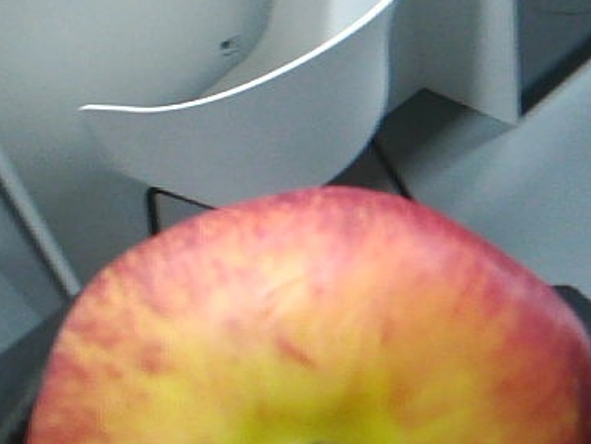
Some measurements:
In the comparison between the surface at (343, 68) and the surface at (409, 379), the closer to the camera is the surface at (409, 379).
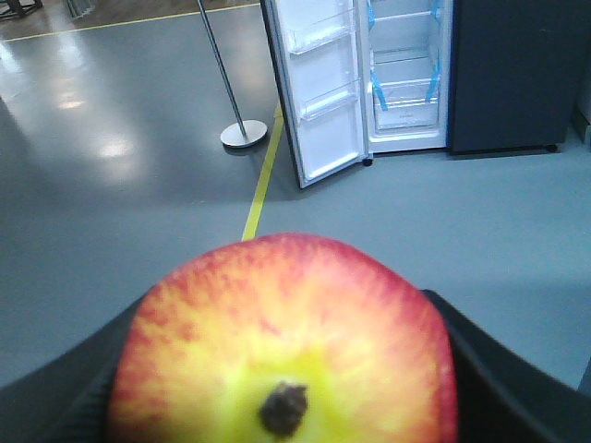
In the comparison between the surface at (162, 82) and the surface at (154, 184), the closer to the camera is the surface at (154, 184).
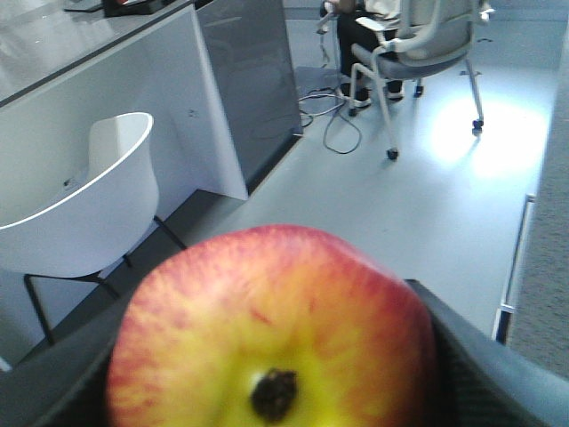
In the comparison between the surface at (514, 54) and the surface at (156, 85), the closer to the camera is the surface at (156, 85).
